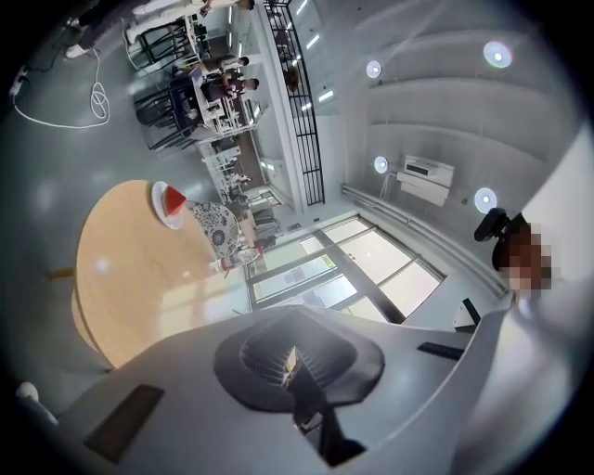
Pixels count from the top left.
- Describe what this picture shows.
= A tilted fisheye view of a bright indoor room shows a light wooden table with a red object on a white plate, people near desks in the background, large windows, and part of a gripper at the edge.
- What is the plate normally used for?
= Holding or serving food
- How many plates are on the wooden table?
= One plate
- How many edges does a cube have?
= A cube has 12 edges.
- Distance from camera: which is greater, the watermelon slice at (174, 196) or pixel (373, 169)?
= pixel (373, 169)
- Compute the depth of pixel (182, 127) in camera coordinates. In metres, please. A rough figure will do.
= 1.0
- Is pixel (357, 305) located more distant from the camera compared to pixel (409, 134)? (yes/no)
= No
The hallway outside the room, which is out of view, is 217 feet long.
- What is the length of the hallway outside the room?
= The hallway outside the room is 217 feet long.
